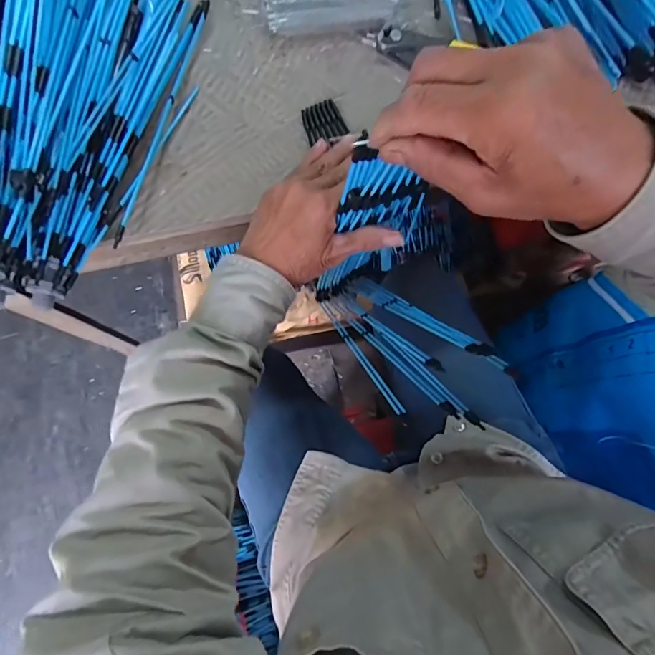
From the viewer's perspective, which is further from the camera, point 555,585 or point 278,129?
point 278,129

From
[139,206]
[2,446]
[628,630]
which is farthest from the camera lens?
[2,446]

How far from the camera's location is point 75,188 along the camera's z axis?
1.014ft

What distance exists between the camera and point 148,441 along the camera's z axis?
24.6 centimetres

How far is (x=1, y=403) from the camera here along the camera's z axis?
1.04 metres

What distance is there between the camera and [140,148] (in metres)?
0.35

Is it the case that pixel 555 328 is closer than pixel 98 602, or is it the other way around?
pixel 98 602

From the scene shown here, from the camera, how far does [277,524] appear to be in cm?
46.0

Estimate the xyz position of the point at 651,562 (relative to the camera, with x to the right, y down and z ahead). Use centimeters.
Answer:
(15.3, 11.2, 19.6)

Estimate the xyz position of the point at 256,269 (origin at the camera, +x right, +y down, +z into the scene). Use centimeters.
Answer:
(-5.1, -4.1, 30.1)

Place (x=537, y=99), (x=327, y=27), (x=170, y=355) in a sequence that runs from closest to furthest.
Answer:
(x=537, y=99) < (x=170, y=355) < (x=327, y=27)

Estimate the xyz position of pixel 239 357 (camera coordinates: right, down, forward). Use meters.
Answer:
(-0.059, 0.020, 0.280)

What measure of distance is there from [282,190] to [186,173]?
0.335 ft

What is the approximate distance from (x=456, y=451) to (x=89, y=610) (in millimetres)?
317

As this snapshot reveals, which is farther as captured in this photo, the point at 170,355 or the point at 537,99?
the point at 170,355

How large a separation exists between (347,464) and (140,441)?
0.27m

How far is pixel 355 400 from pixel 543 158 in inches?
35.25

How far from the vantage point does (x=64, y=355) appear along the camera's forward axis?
43.37 inches

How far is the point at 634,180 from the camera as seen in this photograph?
0.588ft

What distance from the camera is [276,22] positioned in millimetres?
389

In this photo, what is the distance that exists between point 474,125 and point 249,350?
189mm

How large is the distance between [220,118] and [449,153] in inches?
10.04

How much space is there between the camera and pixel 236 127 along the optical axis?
0.37 metres
